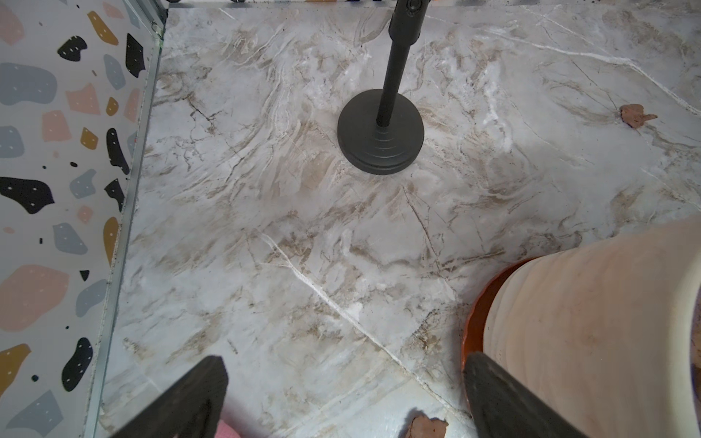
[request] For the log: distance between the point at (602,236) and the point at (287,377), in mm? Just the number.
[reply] 398
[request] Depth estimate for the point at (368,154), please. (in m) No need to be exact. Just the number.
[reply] 0.30
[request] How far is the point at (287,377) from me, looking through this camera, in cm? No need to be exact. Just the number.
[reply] 25
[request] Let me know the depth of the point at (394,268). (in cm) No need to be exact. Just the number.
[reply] 28
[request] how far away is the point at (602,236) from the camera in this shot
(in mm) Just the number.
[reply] 300
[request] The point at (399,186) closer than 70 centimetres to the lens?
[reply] Yes
